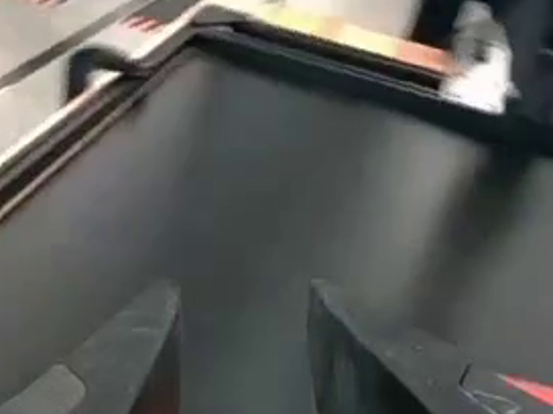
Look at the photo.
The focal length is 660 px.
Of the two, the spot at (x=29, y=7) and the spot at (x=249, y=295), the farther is the spot at (x=29, y=7).
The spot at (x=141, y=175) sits 52.6 cm from the camera.
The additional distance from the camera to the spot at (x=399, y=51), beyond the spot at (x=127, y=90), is 14.9 cm.
